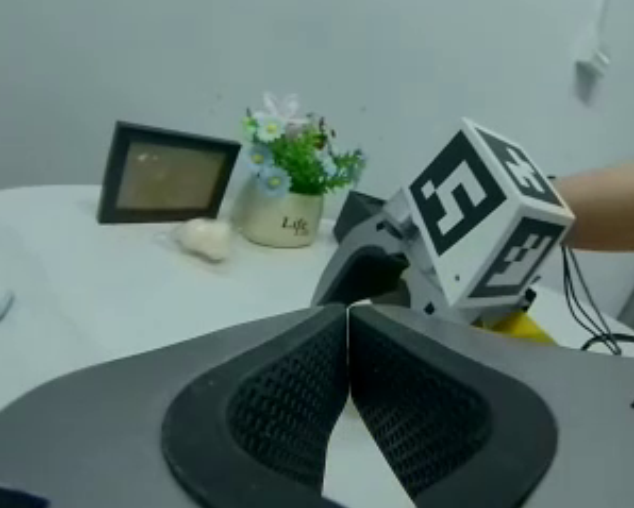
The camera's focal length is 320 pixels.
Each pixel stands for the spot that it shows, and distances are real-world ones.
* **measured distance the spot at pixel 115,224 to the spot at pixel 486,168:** 350 millimetres
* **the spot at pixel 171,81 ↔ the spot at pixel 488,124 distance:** 623 millimetres
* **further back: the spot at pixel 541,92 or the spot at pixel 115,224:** the spot at pixel 541,92
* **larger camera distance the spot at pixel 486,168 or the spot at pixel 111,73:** the spot at pixel 111,73
